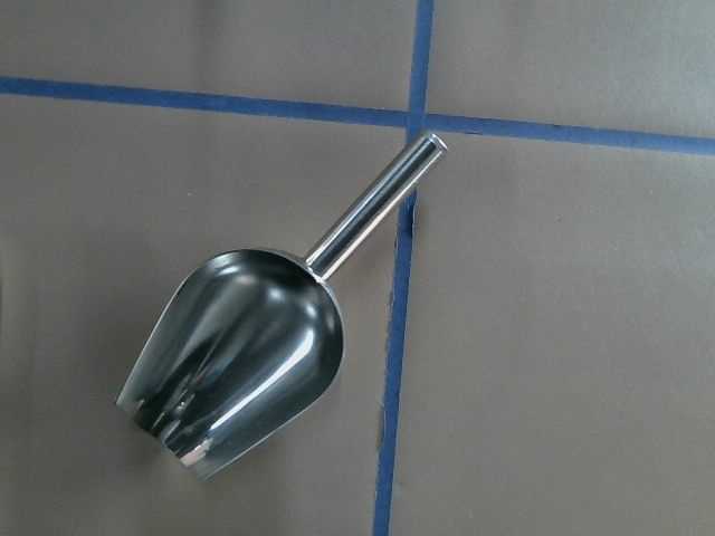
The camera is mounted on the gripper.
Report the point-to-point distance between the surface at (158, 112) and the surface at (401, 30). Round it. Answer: Between the surface at (158, 112) and the surface at (401, 30), the distance is 16 cm.
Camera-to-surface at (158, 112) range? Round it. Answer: Along the camera's viewing axis, the surface at (158, 112) is 31 cm out.
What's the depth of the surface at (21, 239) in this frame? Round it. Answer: Relative to the camera, the surface at (21, 239) sits at a depth of 31 cm.
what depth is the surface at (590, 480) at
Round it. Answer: The distance between the camera and the surface at (590, 480) comes out to 33 cm.
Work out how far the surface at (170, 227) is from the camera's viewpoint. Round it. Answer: Seen from the camera, the surface at (170, 227) lies at a depth of 31 cm.
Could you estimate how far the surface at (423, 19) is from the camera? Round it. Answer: The surface at (423, 19) is at a depth of 31 cm.
